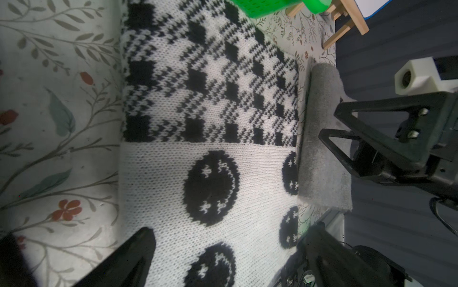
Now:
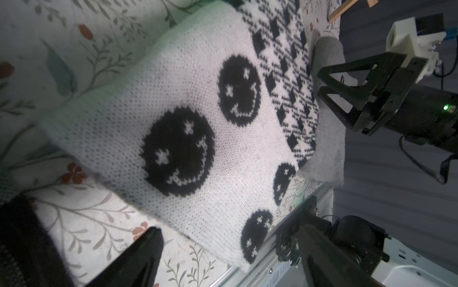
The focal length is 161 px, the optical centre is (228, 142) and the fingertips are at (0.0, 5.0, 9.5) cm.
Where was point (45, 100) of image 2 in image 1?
[43, 141]
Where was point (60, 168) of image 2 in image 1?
[52, 206]
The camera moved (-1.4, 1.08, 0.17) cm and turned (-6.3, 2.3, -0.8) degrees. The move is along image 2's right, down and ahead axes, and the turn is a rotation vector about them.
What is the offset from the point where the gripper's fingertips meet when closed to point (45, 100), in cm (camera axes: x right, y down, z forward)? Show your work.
Same point in image 1: (43, 141)
Lens distortion: small, but non-square pixels can throw off triangulation
Estimated depth ≈ 10.3 cm
Right of the camera ≈ -11.8 cm
Down from the camera ≈ -2.5 cm
Offset = (right, down, depth) - fingertips = (-11.8, -2.5, 10.3) - (0.0, 5.0, 9.5) = (-11.8, -7.5, 0.8) cm
Between the fingers? no
